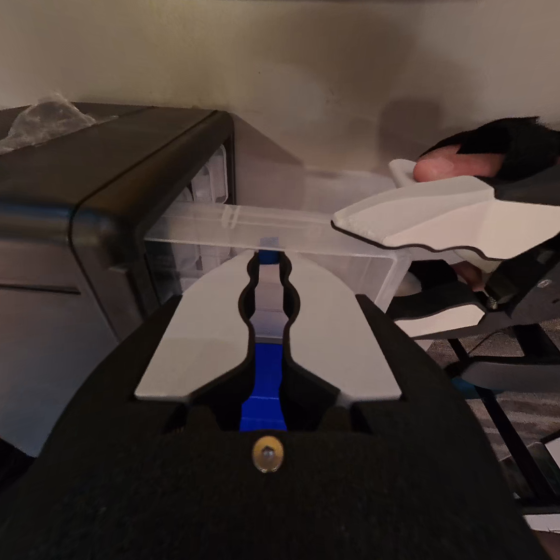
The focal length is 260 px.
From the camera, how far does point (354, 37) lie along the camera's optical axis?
0.660 ft

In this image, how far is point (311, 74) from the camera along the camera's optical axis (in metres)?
0.216

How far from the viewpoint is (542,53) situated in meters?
0.205

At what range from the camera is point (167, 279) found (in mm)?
134

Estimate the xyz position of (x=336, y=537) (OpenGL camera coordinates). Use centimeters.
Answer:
(0.8, -3.9, -4.1)

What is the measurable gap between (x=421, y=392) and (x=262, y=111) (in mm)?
255

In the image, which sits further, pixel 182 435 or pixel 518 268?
pixel 518 268

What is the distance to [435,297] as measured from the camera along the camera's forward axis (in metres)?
0.149

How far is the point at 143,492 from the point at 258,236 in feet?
0.275

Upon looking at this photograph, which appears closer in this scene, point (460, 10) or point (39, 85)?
point (460, 10)

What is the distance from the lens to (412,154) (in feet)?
0.841

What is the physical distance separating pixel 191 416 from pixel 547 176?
0.453 ft

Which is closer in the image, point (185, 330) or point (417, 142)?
point (185, 330)

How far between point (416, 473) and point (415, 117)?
278 mm

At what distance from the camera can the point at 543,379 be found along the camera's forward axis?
1.580ft

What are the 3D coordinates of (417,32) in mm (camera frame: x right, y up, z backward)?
(105, 191, -198)

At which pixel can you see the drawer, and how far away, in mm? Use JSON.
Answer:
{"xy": [348, 270], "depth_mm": 120}

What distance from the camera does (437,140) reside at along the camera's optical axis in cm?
24.7
